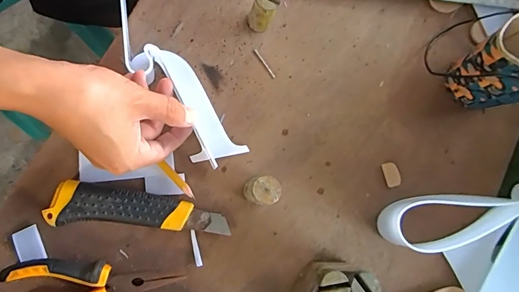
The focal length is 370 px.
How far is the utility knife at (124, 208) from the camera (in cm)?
35.2
